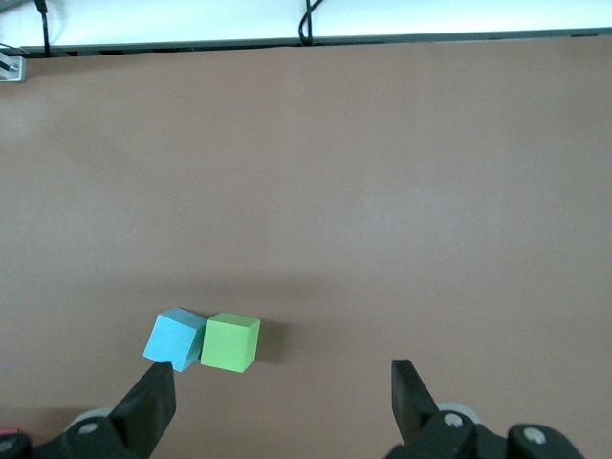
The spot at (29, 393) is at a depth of 570 millimeters.
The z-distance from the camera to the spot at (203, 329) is 516 millimeters.
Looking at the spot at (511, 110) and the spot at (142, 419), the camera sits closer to the spot at (142, 419).
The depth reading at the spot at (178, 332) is 494 millimeters.
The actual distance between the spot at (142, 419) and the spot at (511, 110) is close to 585 millimeters.
